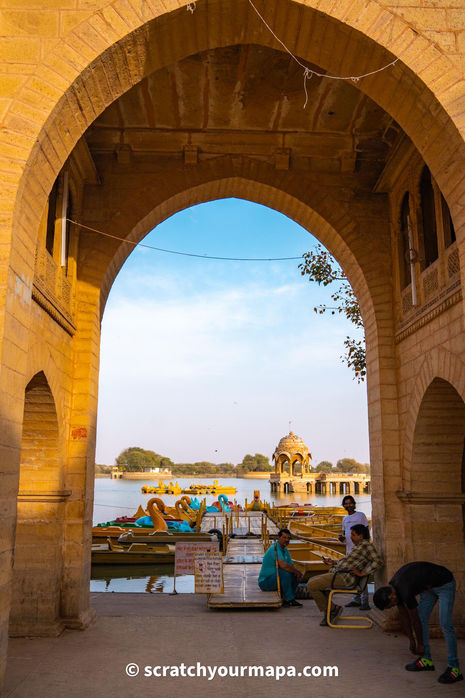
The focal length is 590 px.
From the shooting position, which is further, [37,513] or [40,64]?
[37,513]

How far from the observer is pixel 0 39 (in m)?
5.18

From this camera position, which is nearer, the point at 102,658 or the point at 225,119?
the point at 102,658

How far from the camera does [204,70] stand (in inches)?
328

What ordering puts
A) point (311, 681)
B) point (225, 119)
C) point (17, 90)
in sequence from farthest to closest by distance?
point (225, 119)
point (311, 681)
point (17, 90)

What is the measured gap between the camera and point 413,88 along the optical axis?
217 inches

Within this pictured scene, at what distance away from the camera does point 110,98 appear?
5789 millimetres

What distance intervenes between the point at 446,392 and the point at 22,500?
19.1 ft

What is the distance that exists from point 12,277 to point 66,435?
4.17 m

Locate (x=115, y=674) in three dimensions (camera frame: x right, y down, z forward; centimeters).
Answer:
(-124, 344, 620)

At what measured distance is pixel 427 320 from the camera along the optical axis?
778 cm

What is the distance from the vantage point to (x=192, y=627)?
8.09 metres

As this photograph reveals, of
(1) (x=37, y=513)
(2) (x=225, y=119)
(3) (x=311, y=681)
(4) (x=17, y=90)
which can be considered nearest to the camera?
(4) (x=17, y=90)

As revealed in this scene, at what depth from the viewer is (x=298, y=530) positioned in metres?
21.6

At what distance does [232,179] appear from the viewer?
10.1m

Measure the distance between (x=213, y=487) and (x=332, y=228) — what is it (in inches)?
1949

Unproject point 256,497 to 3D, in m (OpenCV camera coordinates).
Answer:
(1.47, 9.31, 36.78)

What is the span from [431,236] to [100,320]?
17.4 ft

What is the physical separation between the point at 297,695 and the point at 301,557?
1017 centimetres

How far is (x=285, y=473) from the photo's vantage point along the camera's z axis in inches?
2931

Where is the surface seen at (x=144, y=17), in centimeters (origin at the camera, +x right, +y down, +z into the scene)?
(-79, -300, 532)

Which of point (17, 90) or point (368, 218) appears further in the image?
point (368, 218)

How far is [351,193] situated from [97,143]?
4.28 m
